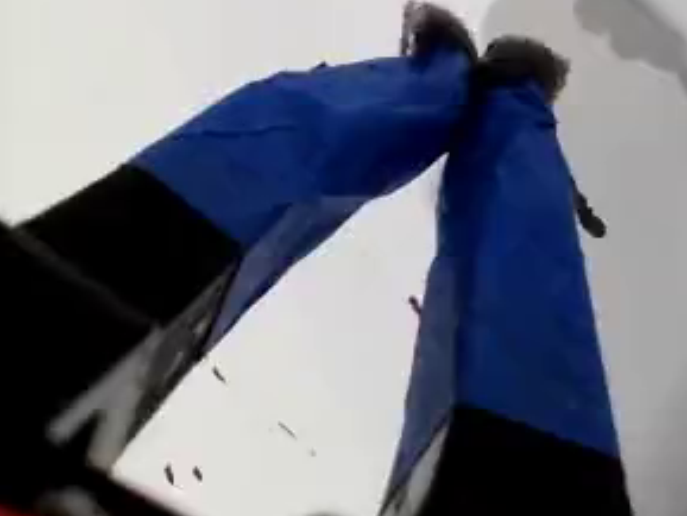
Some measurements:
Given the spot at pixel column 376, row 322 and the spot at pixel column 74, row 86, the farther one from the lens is the spot at pixel column 74, row 86.
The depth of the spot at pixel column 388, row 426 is 0.221 meters.
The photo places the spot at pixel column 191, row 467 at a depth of 0.262 meters.
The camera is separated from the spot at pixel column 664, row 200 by 0.174 meters.
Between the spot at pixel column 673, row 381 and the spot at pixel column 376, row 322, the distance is 0.060 meters.
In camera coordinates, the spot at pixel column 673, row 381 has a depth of 0.179 meters.
